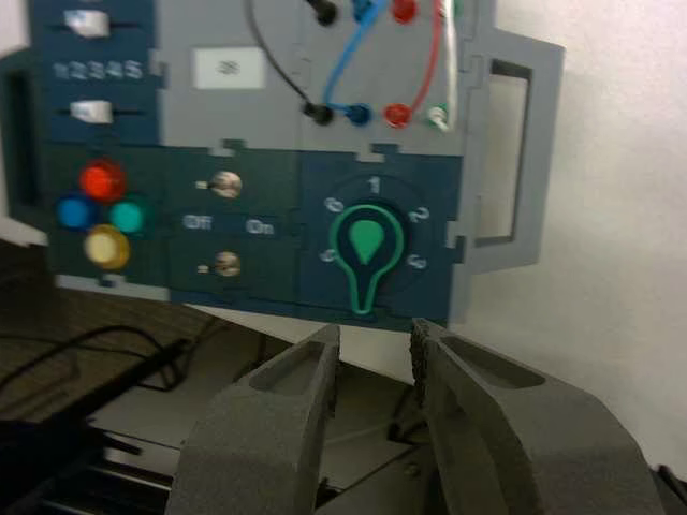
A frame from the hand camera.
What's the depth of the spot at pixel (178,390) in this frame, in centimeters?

69.5 cm

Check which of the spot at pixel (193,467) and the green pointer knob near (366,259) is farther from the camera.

the green pointer knob near (366,259)

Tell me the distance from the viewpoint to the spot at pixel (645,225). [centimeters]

31.3 cm

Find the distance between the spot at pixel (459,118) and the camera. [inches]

10.0 in

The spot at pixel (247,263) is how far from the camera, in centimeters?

30.7 cm

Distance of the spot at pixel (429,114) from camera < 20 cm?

no

